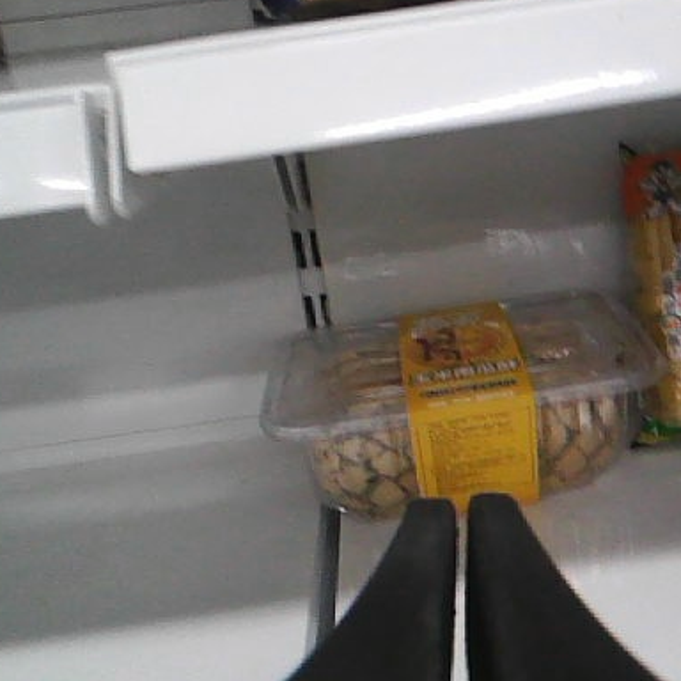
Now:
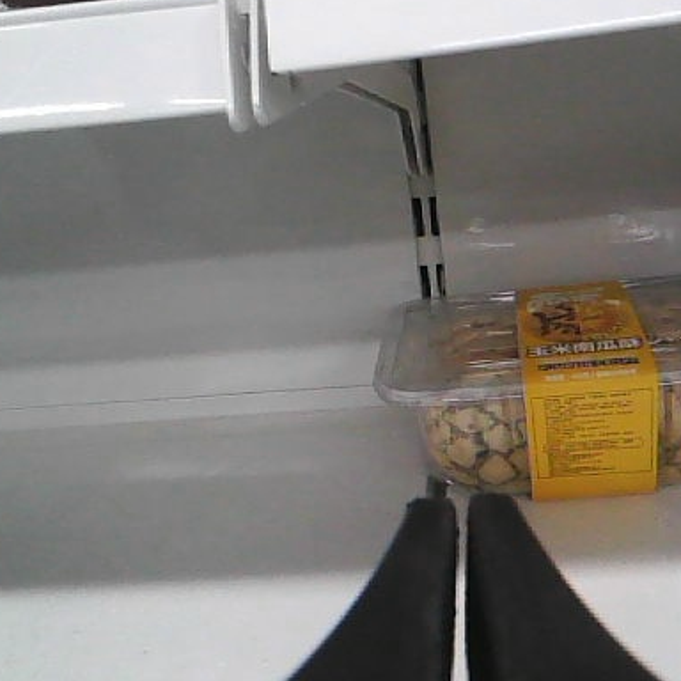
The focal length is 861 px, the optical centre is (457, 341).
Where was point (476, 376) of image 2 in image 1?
[362, 407]
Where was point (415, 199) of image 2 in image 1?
[296, 233]
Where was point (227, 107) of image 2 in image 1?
[87, 203]
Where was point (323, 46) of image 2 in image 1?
[179, 143]
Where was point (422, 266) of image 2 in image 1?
[306, 297]
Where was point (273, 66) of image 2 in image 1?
[133, 167]
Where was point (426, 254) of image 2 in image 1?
[309, 285]
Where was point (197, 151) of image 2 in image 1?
hidden
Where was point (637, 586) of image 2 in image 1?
hidden
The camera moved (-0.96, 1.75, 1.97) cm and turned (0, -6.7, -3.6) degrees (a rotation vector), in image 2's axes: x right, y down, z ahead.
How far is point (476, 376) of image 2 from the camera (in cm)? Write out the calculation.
In image 1: (362, 407)
Lens distortion: small
Without the rotation = (362, 407) rotated by (0, 6.7, 3.6) degrees = (459, 404)
Parallax in y = 404 - 376 = 28 px
Pixels from centre = 404 - 341 = 63 px
Depth = (focal length * move down - pixels from centre * move ahead) / parallax = (861 * 1.75 - 63 * 1.97) / 28 = (1506.75 - 124.11) / 28 = 1382.64 / 28 = 49.4 cm
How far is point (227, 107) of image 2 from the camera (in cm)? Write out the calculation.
In image 1: (87, 203)
Lens distortion: small
Without the rotation = (87, 203) rotated by (0, 6.7, 3.6) degrees = (210, 190)
Parallax in y = 190 - 107 = 83 px
Pixels from centre = 190 - 341 = -151 px
Depth = (focal length * move down - pixels from centre * move ahead) / parallax = (861 * 1.75 - (-151) * 1.97) / 83 = (1506.75 - (-297.47)) / 83 = 1804.22 / 83 = 21.7 cm
